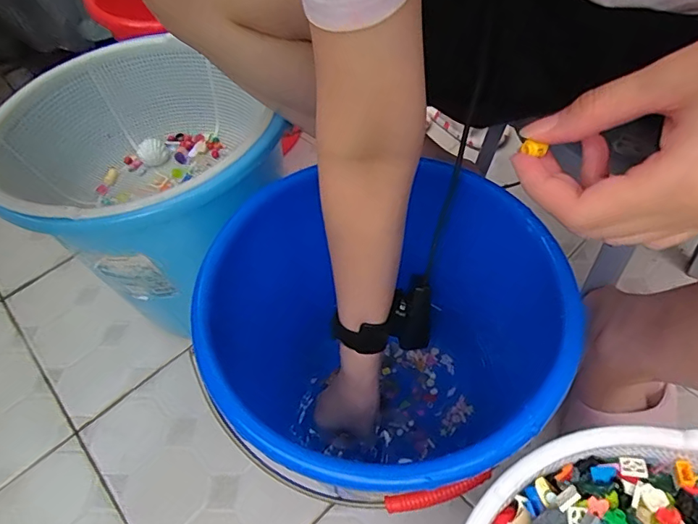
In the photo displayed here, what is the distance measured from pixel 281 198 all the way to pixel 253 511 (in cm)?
36.7

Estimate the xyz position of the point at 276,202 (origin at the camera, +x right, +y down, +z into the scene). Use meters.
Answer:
(-0.070, -0.057, 0.448)

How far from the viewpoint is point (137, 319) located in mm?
720

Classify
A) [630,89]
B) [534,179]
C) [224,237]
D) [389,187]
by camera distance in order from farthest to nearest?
1. [224,237]
2. [389,187]
3. [534,179]
4. [630,89]

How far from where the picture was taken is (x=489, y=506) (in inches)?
12.21

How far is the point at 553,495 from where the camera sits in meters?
0.327

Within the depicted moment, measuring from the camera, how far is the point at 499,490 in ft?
1.028

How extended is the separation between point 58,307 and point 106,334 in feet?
0.352

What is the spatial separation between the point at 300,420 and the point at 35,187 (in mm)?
411

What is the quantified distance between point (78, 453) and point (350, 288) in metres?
0.474

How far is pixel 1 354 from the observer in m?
0.710

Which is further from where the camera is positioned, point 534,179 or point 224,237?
point 224,237

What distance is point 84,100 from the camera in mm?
608

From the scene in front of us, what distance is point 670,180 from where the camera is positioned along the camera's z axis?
17.6 centimetres

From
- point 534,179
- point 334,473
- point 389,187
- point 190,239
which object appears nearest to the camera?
point 534,179

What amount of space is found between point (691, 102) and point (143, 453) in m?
0.656

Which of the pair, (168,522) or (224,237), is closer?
(224,237)

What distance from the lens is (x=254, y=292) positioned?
1.427 ft

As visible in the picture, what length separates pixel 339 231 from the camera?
36.1 cm

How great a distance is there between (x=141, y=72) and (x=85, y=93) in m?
0.076

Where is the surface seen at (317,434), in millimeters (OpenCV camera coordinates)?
(-35, 190, 513)

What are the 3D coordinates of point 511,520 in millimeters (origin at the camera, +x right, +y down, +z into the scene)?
(113, 180, 326)

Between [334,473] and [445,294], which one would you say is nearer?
[334,473]
